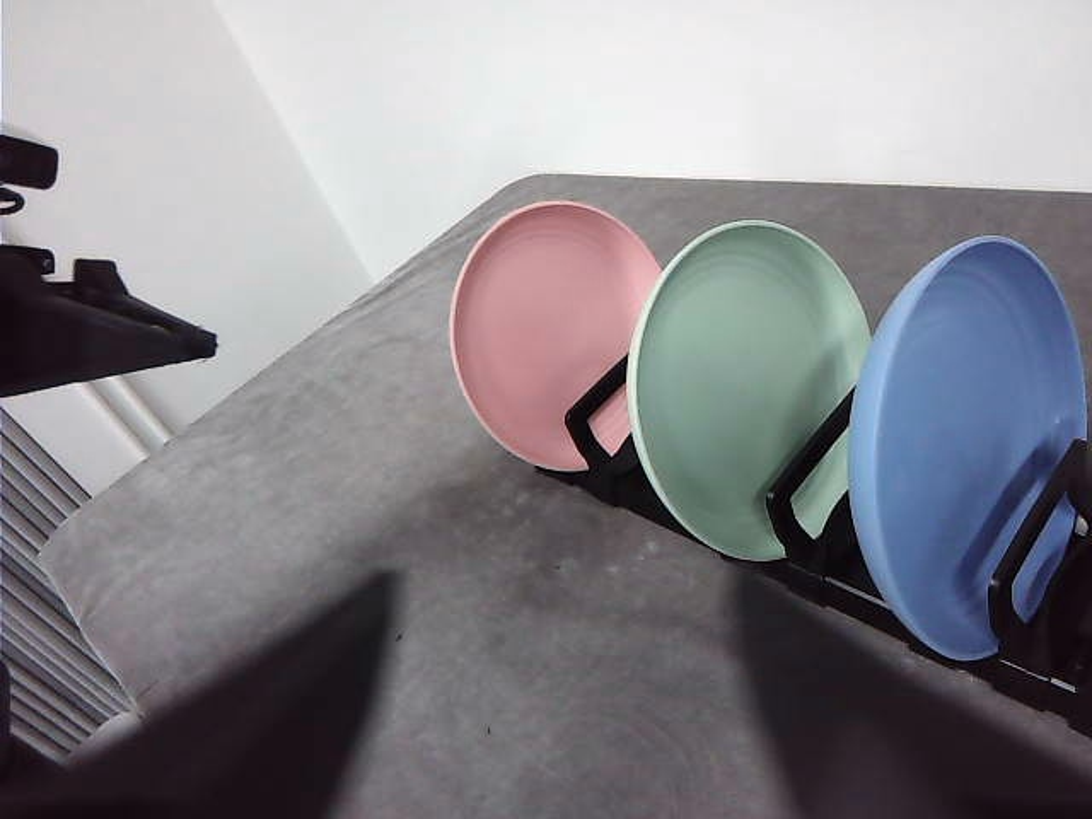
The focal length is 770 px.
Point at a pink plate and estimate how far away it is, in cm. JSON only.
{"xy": [546, 326], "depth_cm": 59.3}
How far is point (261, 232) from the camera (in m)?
1.584
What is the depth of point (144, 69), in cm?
135.0
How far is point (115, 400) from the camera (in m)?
1.476
